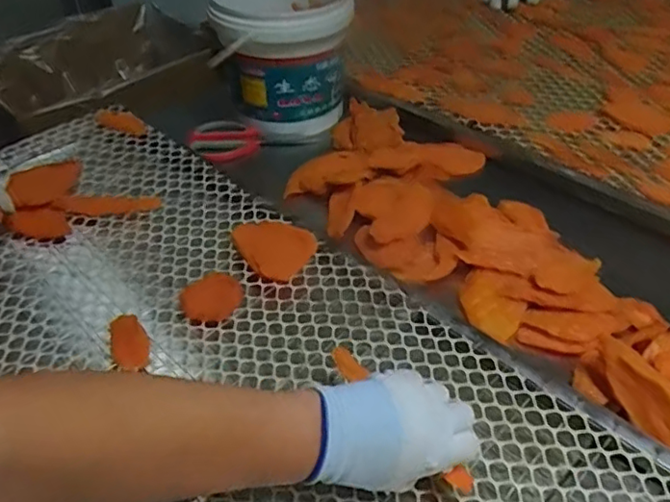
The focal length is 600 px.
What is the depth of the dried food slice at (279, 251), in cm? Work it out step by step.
Opposite edges: (233, 243), (317, 243)
Real span ≈ 9.6 cm
Span in the image = 317 - 233 = 84 px
Depth = focal length × real span / span in the image = 600 × 9.6 / 84 = 68.6 cm
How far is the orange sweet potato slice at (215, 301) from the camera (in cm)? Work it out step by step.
Opposite edges: (178, 297), (243, 297)
Real span ≈ 7.0 cm
Span in the image = 243 - 178 = 65 px
Depth = focal length × real span / span in the image = 600 × 7.0 / 65 = 64.6 cm
